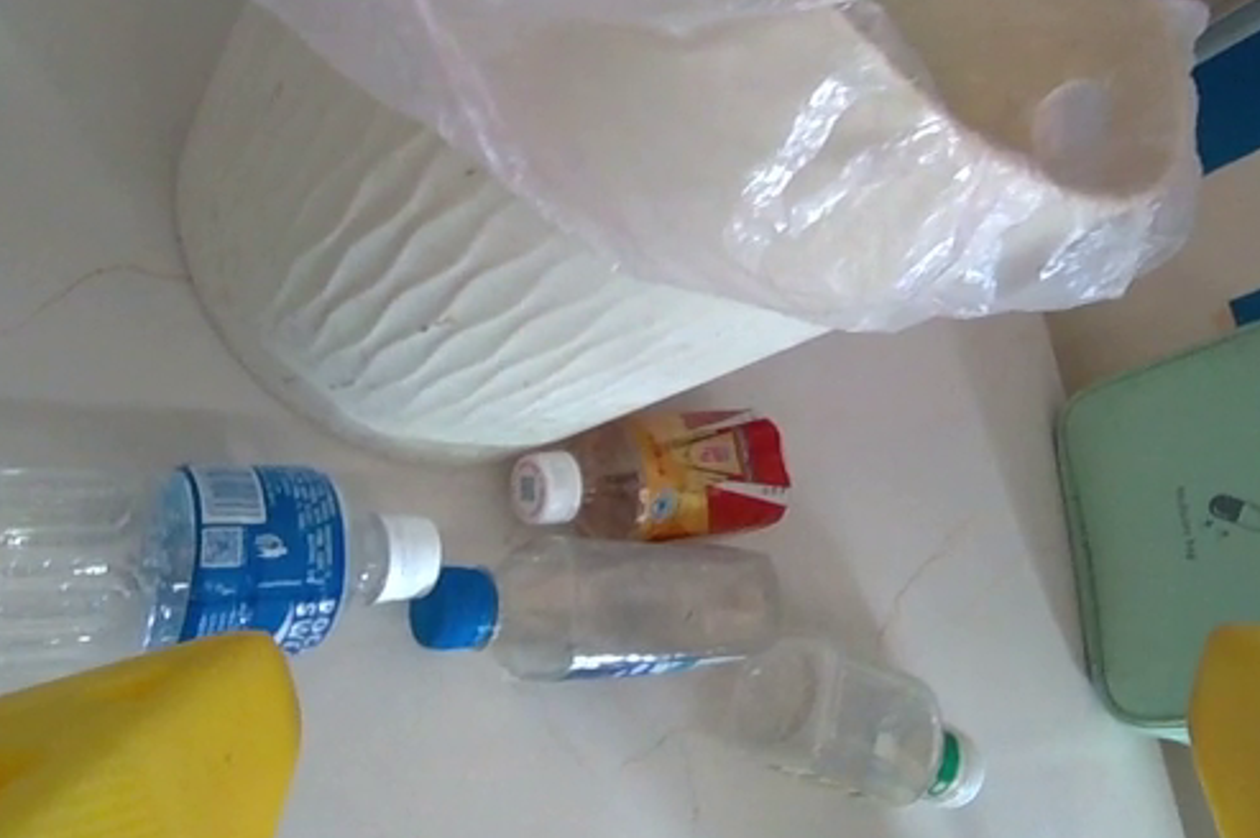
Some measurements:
Question: Let's figure out how wide the bottle at (573, 609) is. In cm, please.
Answer: About 5.1 centimetres

Question: What's the distance from my viewpoint to the bottle at (573, 609), in cm?
Answer: About 38.6 centimetres

Question: I need the actual distance from the bottle at (573, 609) to the mint-green case at (1253, 476), not the on-screen one. In cm, please.
Answer: About 48.8 centimetres

